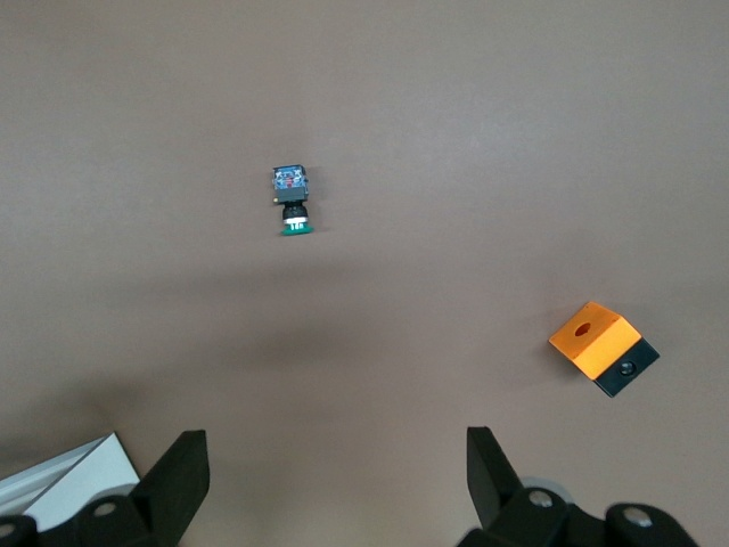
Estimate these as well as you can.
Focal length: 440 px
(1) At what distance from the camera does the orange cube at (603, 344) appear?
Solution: 0.479 m.
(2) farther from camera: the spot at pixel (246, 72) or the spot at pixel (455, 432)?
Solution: The spot at pixel (455, 432).
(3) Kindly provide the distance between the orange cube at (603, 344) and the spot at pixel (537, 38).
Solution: 0.350 m.
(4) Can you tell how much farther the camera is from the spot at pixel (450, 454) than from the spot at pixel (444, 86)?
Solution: 0.085 m.
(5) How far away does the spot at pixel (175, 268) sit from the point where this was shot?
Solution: 0.551 m.
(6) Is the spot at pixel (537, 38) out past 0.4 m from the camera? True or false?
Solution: True.
